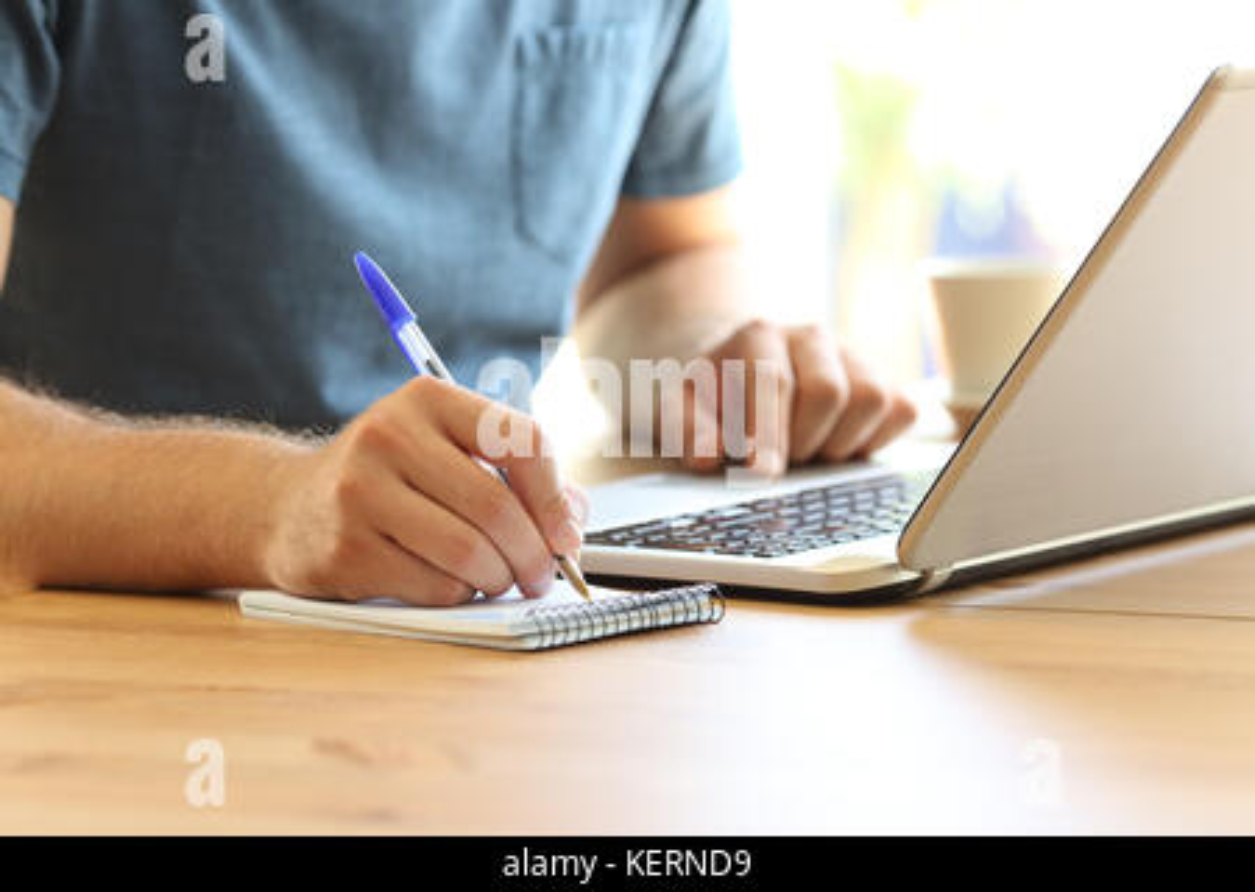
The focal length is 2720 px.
Query: For a two-finger grasp, how wide is the spiral binding wire?
Result: approx. 1 centimeter
Query: For a two-finger grasp, how wide is the pen @ (430,363)?
Result: approx. 1 centimeter
Query: Whats the length of the spiral notebook
Result: approx. 15 centimeters
Query: how long is the thing, the pen @ (430,363)
Result: approx. 15 centimeters
